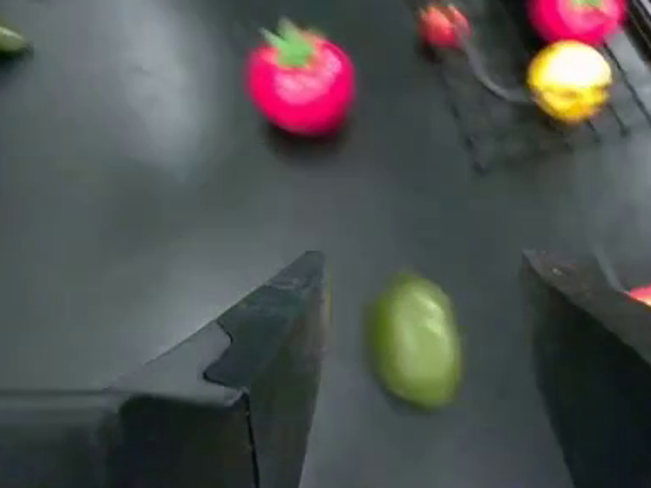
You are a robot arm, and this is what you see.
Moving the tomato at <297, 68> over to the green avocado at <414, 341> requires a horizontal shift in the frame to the right.
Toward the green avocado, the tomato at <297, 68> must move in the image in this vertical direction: down.
